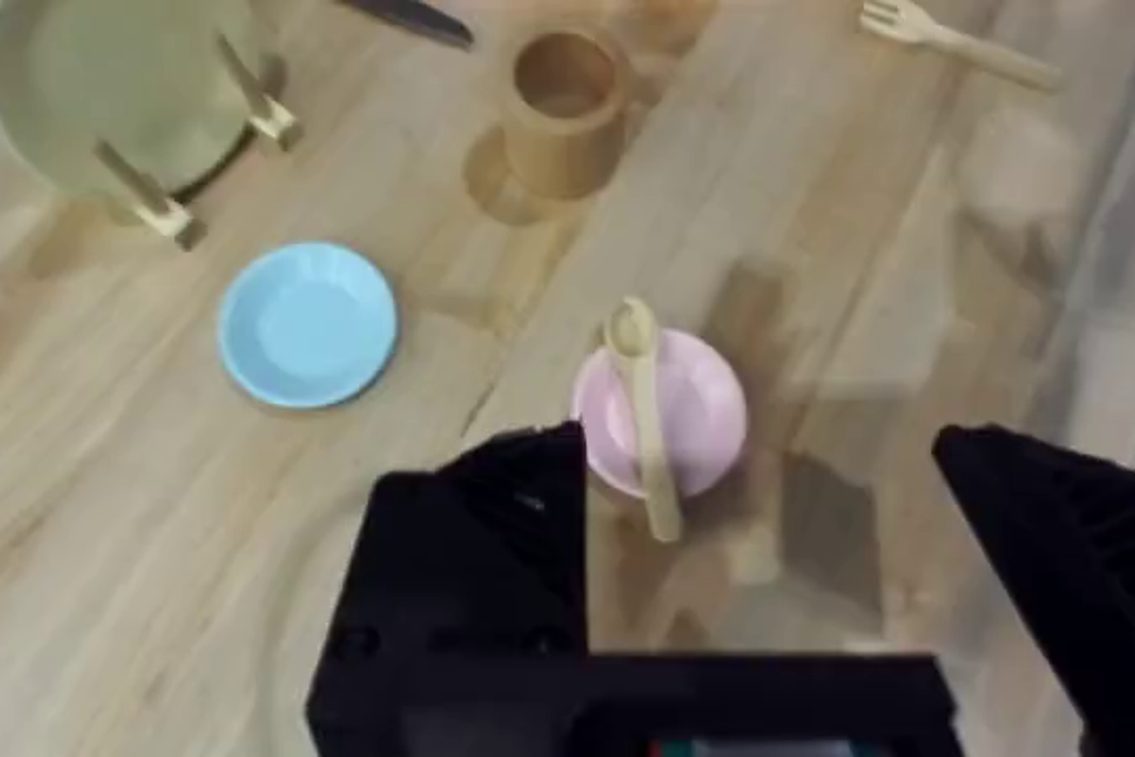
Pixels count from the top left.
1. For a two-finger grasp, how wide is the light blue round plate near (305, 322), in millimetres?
81 mm
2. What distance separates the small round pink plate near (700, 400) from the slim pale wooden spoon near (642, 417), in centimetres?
3.0 cm
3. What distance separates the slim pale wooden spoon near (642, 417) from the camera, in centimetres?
34.3 cm
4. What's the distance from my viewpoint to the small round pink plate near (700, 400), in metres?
0.352 m
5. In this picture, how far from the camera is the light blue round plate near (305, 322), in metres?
0.354 m
